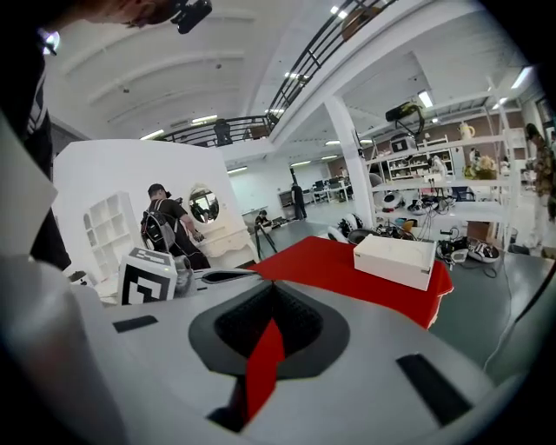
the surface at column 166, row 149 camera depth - 62 inches.
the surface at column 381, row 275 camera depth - 13 inches.
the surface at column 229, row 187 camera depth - 81 inches.
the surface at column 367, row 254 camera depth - 14 inches.
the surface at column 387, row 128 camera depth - 52 inches.
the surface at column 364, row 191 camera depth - 73 inches.
